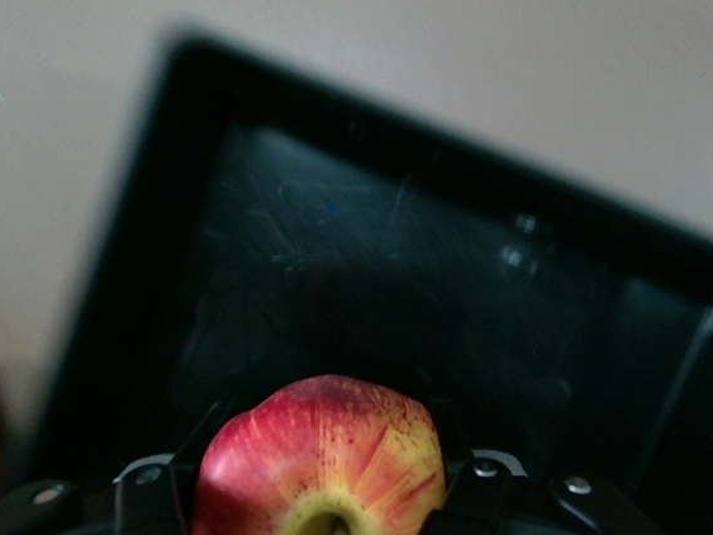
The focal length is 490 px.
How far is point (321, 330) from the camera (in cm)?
28.0
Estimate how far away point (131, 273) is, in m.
0.231
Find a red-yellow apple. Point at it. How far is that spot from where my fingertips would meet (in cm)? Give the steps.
Where the fingertips would meet: pixel (334, 423), depth ~ 16.4 cm
Red-yellow apple: pixel (323, 460), depth ~ 11.8 cm
Forward = object depth - fingertip depth = 11.8 - 16.4 = -4.6 cm
Right of the fingertips ~ 0.0 cm
Down from the fingertips ~ -0.9 cm
Total distance = sqrt(forward**2 + right**2 + down**2) = sqrt((-4.6)**2 + 0.0**2 + (-0.9)**2) = 4.7 cm
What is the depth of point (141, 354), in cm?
27.1
